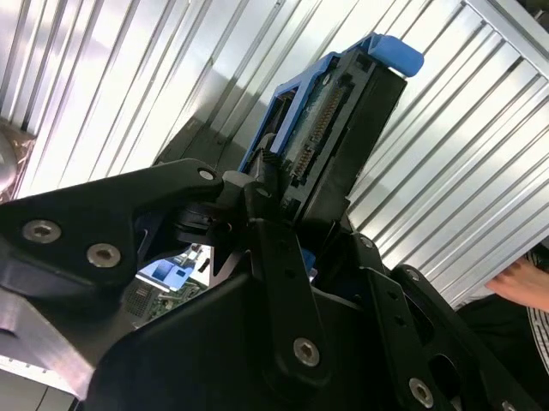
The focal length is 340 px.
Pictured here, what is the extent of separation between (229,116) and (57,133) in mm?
277

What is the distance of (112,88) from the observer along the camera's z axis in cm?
50.0

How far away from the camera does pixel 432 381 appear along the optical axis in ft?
0.24

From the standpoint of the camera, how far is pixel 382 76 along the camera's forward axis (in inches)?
4.73

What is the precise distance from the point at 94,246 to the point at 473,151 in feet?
1.96

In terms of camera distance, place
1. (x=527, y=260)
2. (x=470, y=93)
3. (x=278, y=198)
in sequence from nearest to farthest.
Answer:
(x=278, y=198)
(x=470, y=93)
(x=527, y=260)

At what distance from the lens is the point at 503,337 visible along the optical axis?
91.8 cm

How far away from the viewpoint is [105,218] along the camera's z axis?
7.5 centimetres

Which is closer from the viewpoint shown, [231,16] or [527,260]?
[231,16]

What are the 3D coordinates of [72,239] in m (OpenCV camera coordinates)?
(-0.040, 0.007, 0.067)

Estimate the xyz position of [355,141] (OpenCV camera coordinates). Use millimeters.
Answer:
(30, -22, 122)

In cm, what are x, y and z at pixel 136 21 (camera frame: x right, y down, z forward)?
(-18.4, -24.7, 45.6)

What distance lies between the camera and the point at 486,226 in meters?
0.61

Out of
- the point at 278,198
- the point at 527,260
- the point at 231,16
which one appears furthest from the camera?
the point at 527,260

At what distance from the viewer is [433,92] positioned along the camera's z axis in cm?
49.5

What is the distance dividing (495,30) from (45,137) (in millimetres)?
683

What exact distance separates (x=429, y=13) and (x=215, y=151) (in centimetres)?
33.8

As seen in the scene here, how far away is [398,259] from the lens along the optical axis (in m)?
0.65

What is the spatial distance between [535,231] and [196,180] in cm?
71.4

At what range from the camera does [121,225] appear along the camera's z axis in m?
0.08

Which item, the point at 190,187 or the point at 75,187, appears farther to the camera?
the point at 190,187

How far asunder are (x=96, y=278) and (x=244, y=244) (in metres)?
0.04

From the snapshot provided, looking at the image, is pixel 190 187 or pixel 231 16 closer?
pixel 190 187
